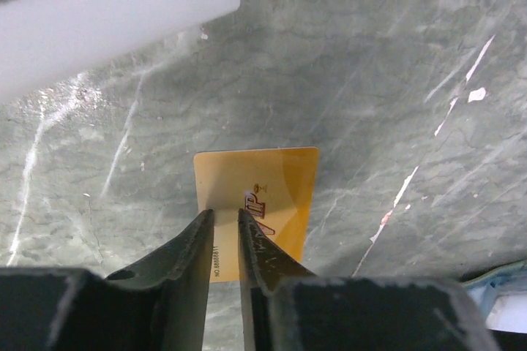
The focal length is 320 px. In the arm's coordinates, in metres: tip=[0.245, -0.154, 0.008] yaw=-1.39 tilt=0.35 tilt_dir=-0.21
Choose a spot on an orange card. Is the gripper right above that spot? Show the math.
Orange card: at (258, 180)
Where the gripper would land: (224, 211)
Gap right in the picture ≈ 0.016 m
Gap up in the picture ≈ 0.016 m
Picture right, in the arm's axes = (cos(yaw), sin(yaw)) = (cos(-1.39), sin(-1.39)) = (0.180, -0.984)
Picture up, in the arm's axes = (-sin(yaw), cos(yaw)) = (0.984, 0.180)
Move = gap right · picture right + gap up · picture up = 0.016 · (0.180, -0.984) + 0.016 · (0.984, 0.180) = (0.019, -0.013) m
New position = tip + move = (0.245, -0.154) + (0.019, -0.013) = (0.264, -0.167) m
Distance to move = √(0.019² + (-0.013)²) = 0.023 m
Lined up (within 0.02 m)? 0.023 ≥ 0.02, so no
